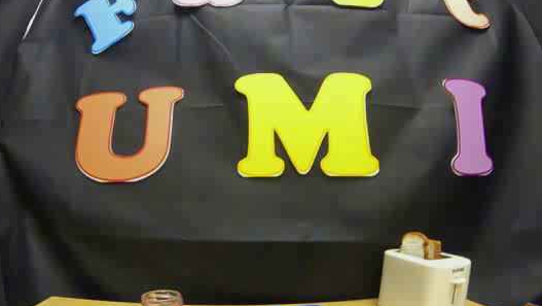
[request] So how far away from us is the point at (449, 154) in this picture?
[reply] 753 millimeters
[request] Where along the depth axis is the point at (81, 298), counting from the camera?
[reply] 651 millimeters
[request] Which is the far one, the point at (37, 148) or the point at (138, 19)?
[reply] the point at (138, 19)
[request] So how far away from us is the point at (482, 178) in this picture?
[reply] 733 millimeters
